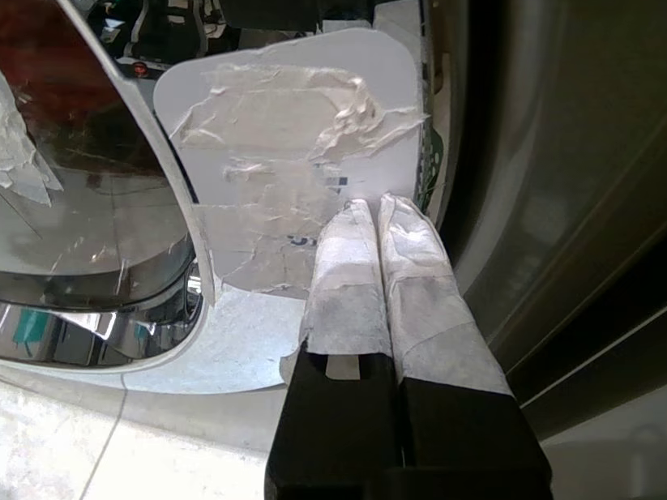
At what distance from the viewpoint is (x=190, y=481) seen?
606 mm

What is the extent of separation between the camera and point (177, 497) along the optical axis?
0.599 metres

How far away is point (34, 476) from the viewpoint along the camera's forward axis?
2.000 feet

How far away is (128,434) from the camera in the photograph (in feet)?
2.074

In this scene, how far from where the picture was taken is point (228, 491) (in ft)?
1.973

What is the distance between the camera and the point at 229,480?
23.89 inches

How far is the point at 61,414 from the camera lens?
0.643 m
